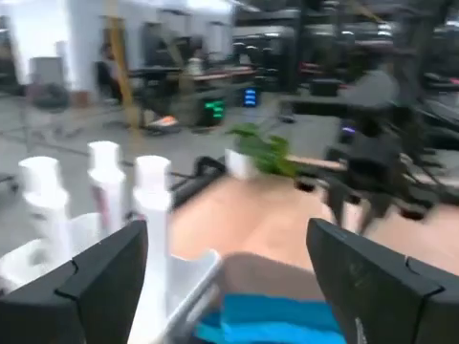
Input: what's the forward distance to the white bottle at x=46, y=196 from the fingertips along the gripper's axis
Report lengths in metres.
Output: 0.154 metres.
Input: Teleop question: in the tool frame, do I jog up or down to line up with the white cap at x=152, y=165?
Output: Down.
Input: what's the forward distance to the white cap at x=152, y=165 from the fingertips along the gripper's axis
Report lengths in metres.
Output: 0.169 metres.
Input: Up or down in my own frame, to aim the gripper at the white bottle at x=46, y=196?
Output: Down.
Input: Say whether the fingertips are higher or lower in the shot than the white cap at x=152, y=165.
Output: Lower.
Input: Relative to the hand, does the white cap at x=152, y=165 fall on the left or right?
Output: Left.
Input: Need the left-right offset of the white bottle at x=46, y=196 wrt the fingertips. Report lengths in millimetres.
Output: Left: 144 millimetres.
